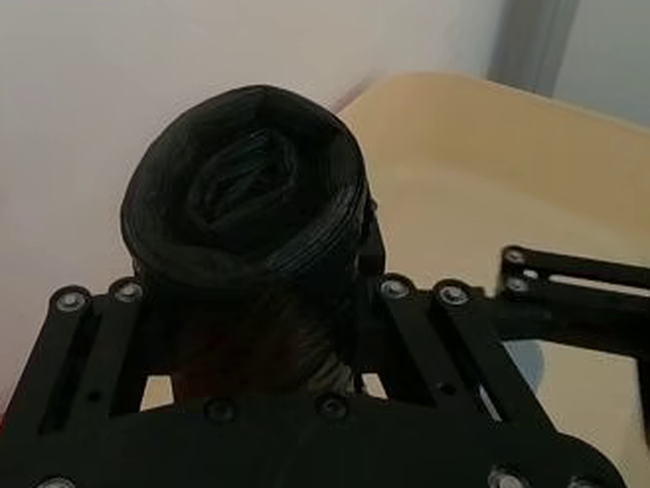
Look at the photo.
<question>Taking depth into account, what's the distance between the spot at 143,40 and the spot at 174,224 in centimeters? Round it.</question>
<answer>19 cm</answer>
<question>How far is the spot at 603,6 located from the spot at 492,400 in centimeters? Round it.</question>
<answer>75 cm</answer>
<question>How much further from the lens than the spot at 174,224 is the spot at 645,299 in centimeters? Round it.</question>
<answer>5 cm</answer>
